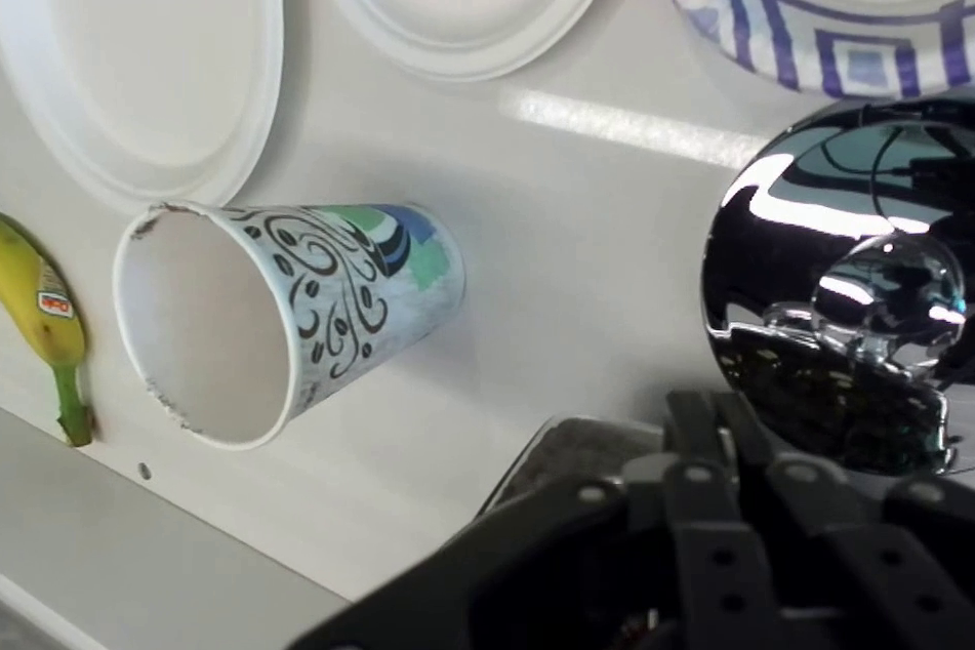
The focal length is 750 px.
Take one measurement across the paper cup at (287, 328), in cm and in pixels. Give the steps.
Real size ≈ 7.7 cm
Endpoints: (286, 423), (290, 206)
Size in the image = √((290 − 286)² + (423 − 206)²) = 217 px
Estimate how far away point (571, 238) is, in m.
0.305
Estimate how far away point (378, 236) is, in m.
0.288
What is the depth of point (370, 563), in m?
0.427
